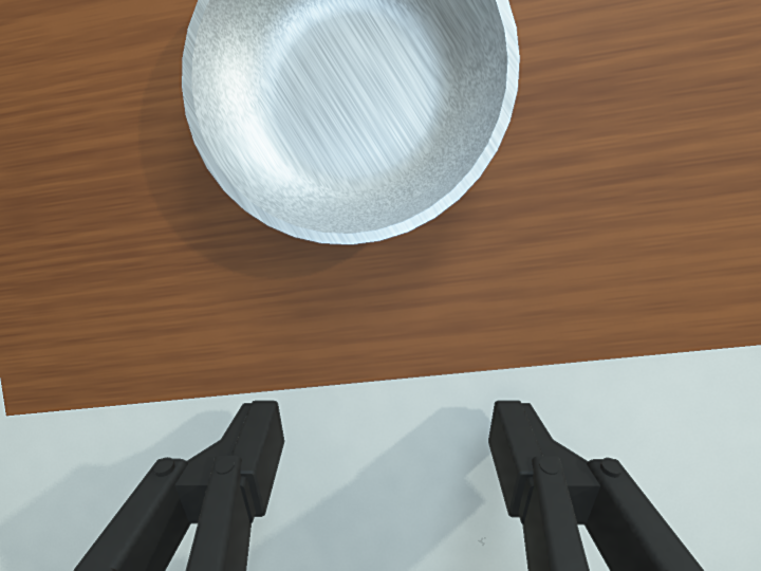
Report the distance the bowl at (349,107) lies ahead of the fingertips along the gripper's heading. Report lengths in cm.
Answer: 4.9
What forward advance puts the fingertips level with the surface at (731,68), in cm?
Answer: 4.7
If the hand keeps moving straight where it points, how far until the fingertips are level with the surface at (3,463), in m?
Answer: 0.009
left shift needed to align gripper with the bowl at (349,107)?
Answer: yes
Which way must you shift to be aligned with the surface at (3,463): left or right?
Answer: left
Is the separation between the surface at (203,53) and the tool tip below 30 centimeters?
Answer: yes
